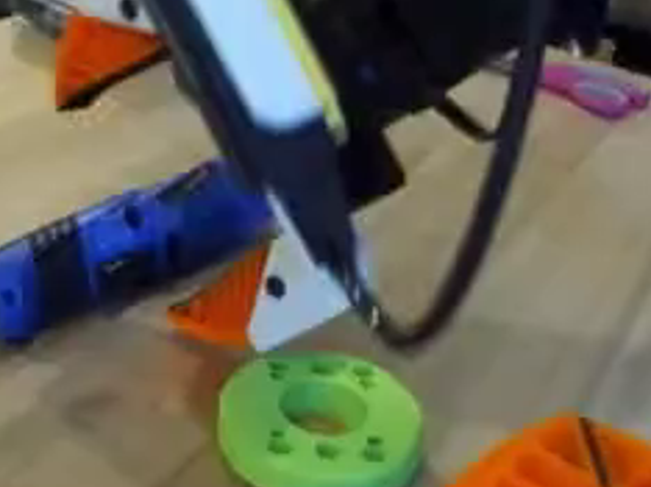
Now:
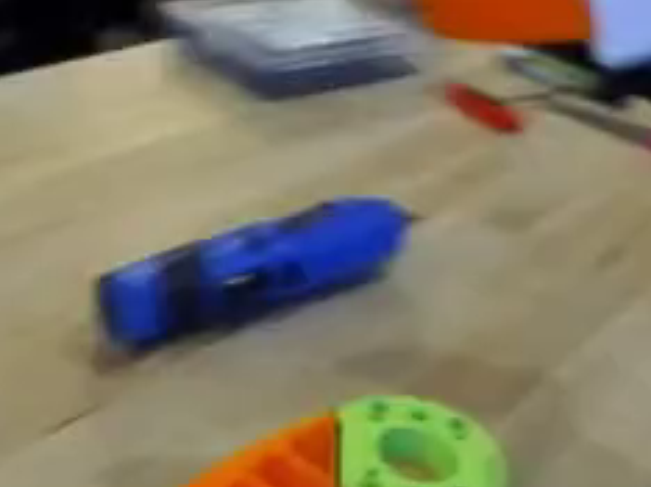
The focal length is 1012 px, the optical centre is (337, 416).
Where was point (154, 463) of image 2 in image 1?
[41, 454]
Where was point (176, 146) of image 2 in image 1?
[29, 124]
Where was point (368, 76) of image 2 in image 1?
hidden
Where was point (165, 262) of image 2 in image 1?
[36, 246]
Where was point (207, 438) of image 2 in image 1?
[96, 421]
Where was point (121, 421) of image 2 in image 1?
out of view
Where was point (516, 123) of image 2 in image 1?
hidden
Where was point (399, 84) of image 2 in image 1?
hidden
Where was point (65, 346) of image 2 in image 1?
out of view
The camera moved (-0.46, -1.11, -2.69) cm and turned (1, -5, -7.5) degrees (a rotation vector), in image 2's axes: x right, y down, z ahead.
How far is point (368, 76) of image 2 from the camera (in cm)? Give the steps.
Match in image 1: hidden, so can't triangulate
Depth by eye ≈ 86.5 cm
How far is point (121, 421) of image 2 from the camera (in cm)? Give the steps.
Match in image 1: out of view, so can't triangulate
Depth by eye ≈ 46.8 cm
